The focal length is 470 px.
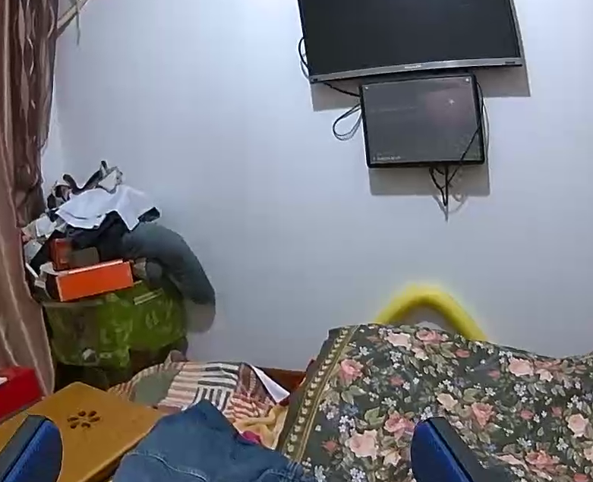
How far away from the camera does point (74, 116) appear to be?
2061 millimetres

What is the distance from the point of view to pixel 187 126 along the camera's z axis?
1837 millimetres

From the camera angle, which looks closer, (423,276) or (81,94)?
(423,276)

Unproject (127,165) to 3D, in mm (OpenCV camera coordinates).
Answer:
(-741, -350, 1976)

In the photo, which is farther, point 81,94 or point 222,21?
point 81,94

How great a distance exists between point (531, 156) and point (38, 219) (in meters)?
1.918

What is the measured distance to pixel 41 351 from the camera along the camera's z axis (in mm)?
1614

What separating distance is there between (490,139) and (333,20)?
0.651 m

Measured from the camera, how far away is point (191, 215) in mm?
1894

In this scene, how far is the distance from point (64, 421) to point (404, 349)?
0.718 metres

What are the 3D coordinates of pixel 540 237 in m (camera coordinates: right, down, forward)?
(0.816, -0.032, 1.413)

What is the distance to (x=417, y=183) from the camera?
5.077 feet

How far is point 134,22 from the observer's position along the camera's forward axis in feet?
6.094

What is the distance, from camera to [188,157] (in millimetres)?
1858

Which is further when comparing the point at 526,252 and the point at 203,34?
the point at 203,34

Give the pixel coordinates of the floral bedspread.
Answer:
(481, 443)

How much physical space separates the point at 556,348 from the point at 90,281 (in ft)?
5.416

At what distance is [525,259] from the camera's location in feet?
4.727
